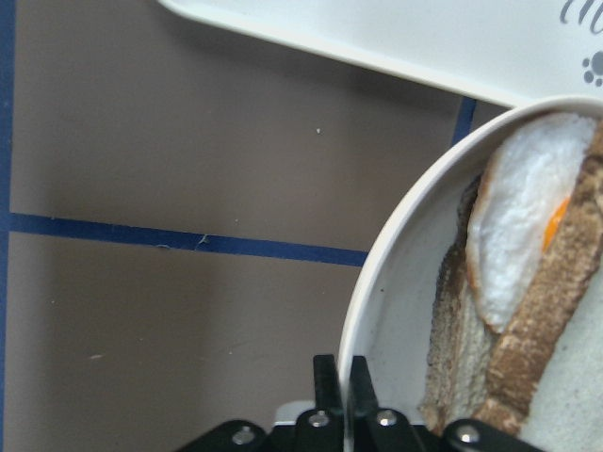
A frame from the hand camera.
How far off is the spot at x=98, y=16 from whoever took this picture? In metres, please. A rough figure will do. About 0.20 m.
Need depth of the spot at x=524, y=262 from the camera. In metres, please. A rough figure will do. About 0.19 m.
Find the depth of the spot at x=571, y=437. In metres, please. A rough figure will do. About 0.19 m.
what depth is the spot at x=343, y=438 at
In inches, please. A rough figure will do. About 5 in.
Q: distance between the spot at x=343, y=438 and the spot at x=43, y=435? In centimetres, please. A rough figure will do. About 22 cm.
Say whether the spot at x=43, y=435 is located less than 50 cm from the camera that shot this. Yes.
